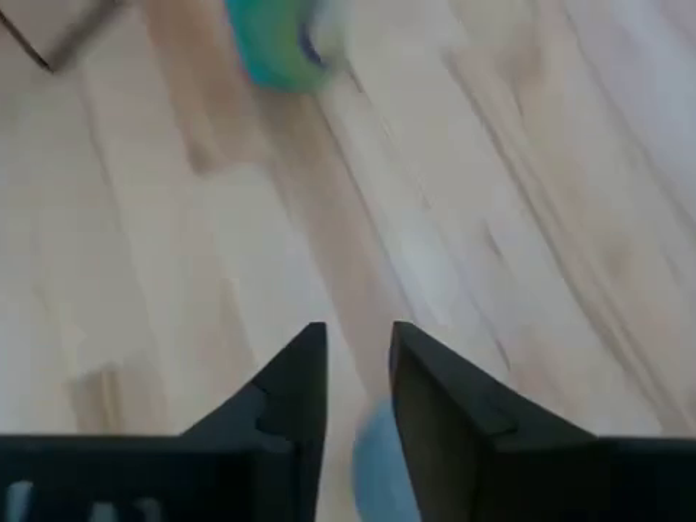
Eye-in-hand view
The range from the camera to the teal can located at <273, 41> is 23.8 cm.
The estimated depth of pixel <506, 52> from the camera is 29.0 cm.
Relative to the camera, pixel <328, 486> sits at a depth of 20.8 cm.
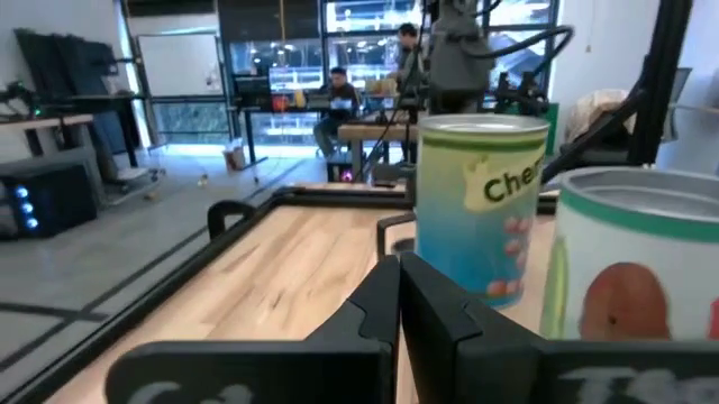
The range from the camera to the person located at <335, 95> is 445.1 cm.
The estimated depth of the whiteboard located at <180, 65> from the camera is 493.7 cm.
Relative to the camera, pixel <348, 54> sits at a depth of 476.6 cm.
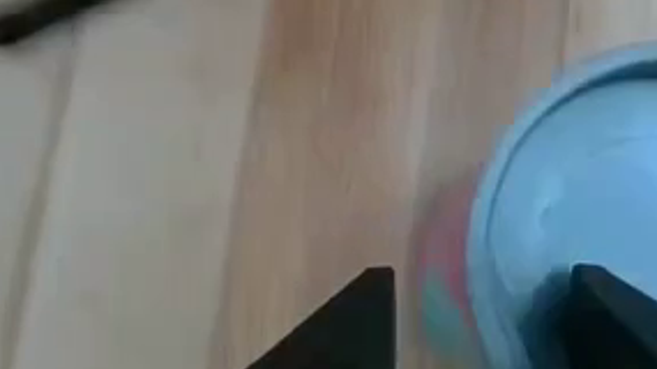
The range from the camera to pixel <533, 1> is 19.4 cm.
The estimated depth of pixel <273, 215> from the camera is 18.7 cm.
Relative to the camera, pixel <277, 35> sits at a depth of 19.5 cm.
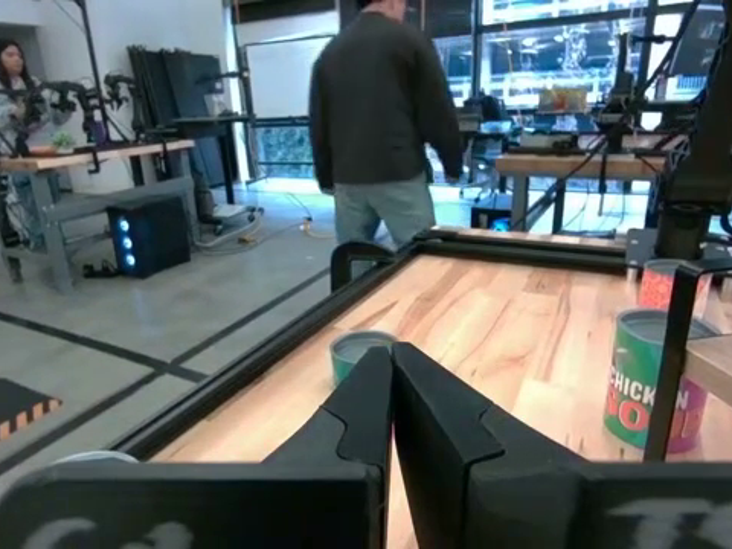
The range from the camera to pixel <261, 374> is 47.9 cm.
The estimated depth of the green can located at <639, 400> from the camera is 35.6 cm.
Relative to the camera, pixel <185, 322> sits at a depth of 268.6 cm.
